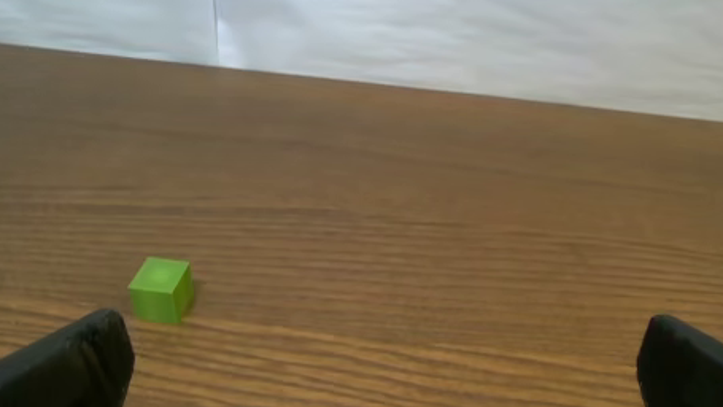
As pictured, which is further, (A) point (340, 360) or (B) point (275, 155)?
(B) point (275, 155)

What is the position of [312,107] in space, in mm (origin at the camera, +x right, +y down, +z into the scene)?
(-52, -103, 555)

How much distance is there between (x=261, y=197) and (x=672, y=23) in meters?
0.474

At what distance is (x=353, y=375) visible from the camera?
0.290m

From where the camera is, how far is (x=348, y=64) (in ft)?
2.007

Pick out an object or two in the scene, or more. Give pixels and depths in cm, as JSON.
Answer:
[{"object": "green cube", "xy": [162, 286], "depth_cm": 30.2}]

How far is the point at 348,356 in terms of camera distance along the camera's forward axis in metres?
0.300

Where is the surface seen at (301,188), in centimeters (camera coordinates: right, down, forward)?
(-5.0, -1.3, 43.4)

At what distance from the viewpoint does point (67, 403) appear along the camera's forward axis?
0.085 meters

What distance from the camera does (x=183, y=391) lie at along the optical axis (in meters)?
0.276

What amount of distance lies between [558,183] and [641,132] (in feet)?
0.571

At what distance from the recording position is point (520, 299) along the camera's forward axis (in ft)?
1.129

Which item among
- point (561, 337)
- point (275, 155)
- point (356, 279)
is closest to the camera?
point (561, 337)

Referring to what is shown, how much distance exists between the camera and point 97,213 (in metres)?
0.391

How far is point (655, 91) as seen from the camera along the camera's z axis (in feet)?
1.917

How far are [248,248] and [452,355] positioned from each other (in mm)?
158

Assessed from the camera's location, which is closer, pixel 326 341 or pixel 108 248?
pixel 326 341

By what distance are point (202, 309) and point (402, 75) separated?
0.389 metres
